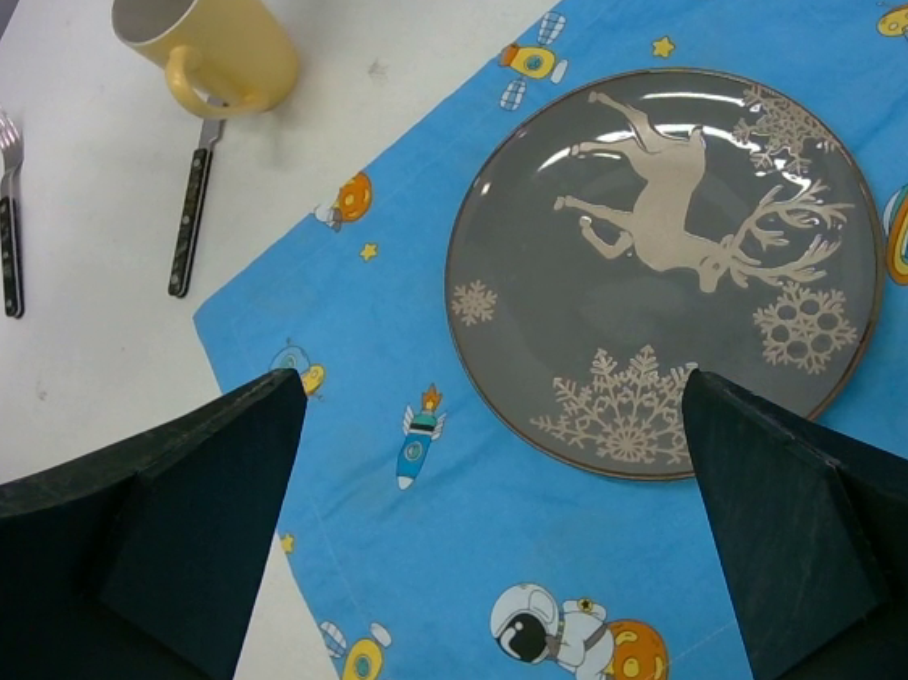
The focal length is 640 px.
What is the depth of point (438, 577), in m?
0.330
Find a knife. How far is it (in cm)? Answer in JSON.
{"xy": [189, 223], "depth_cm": 46.0}
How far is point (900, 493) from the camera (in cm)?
7.4
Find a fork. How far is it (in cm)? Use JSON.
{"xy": [7, 223], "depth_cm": 53.9}
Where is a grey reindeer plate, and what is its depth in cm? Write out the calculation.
Pixel: (664, 272)
Endpoints: (463, 361), (861, 175)
Apparent span = √((861 - 463)² + (361 - 175)²) = 439 px
Actual span ≈ 21.0 cm
Distance from the camera = focal length × actual span / apparent span = 640 × 21.0 / 439 = 30.6 cm
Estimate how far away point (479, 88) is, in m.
0.403
